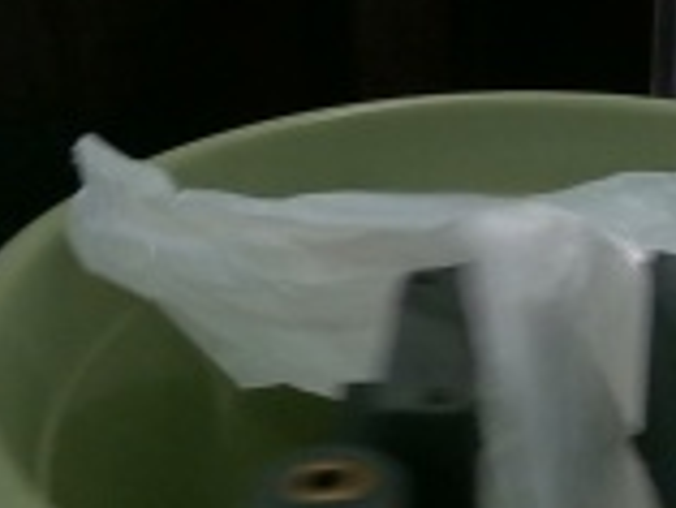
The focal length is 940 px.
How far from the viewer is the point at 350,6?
5.193 ft

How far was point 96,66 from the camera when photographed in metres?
1.340

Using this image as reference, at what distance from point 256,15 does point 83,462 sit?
1.340 metres

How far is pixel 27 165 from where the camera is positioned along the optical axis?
1.330m

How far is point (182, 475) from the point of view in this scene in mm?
230

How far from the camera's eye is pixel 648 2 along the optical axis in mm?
1515

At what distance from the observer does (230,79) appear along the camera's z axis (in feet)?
4.871

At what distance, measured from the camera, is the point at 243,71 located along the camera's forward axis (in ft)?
4.903

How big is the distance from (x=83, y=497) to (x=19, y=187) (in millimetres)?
1202

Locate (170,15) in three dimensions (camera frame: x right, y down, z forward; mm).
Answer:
(-229, -337, 1384)

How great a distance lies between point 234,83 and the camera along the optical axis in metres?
1.490

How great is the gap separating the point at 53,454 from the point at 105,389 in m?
0.027

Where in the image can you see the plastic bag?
[544,411]

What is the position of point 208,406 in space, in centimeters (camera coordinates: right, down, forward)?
(-3.1, 3.8, 24.1)
